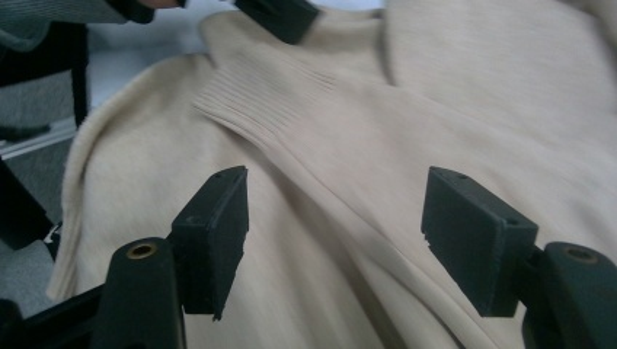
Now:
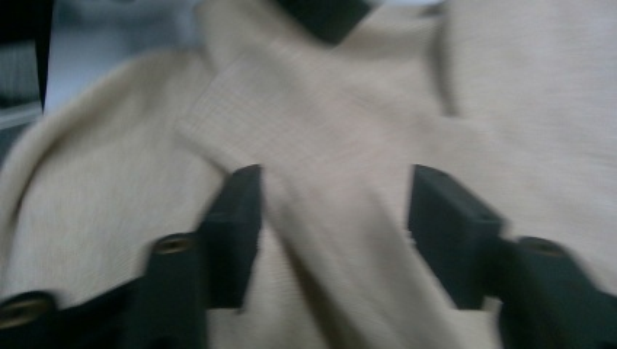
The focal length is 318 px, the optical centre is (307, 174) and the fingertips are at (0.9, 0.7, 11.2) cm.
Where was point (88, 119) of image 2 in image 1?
[128, 108]
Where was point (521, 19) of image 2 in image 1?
[440, 14]
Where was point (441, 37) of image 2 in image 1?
[383, 32]
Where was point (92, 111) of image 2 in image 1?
[131, 102]
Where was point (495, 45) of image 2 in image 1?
[422, 35]
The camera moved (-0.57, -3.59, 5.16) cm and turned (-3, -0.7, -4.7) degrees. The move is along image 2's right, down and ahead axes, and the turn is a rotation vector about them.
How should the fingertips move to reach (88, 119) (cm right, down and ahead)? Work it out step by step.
Same point in image 1: (128, 108)
Lens distortion: small
Corrected for the turn = (128, 108) rotated by (3, 0.7, 4.7) degrees = (137, 76)
Parallax in x = 137 − 88 = 49 px
Pixels from centre = 137 − 307 = -170 px
Depth = (focal length × move right − pixels from centre × move ahead) / parallax = (318 × (-0.57) − (-170) × 5.16) / 49 = (-181.26 − (-877.2)) / 49 = 695.94 / 49 = 14.2 cm
Right of the camera = (x − centre x) × depth / focal length = (88 − 307) × 14.2 / 318 = -9.8 cm
Down from the camera = (y − centre y) × depth / focal length = (119 − 174) × 14.2 / 318 = -2.5 cm
Offset = (right, down, depth) − fingertips = (-9.8, -2.5, 14.2) − (0.9, 0.7, 11.2) = (-10.7, -3.2, 3.0) cm
Between the fingers? no
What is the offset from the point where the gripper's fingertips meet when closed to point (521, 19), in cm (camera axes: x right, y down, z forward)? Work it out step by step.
Same point in image 1: (440, 14)
Lens distortion: small
Corrected for the turn = (440, 14) rotated by (3, 0.7, 4.7) degrees = (462, 4)
Parallax in x = 462 − 521 = -59 px
Pixels from centre = 462 − 307 = 155 px
Depth = (focal length × move right − pixels from centre × move ahead) / parallax = (318 × (-0.57) − 155 × 5.16) / (-59) = (-181.26 − 799.8) / (-59) = -981.06 / (-59) = 16.6 cm
Right of the camera ≈ 11.3 cm
Down from the camera ≈ -8.2 cm
Offset = (right, down, depth) − fingertips = (11.3, -8.2, 16.6) − (0.9, 0.7, 11.2) = (10.4, -8.9, 5.4) cm
Between the fingers? no
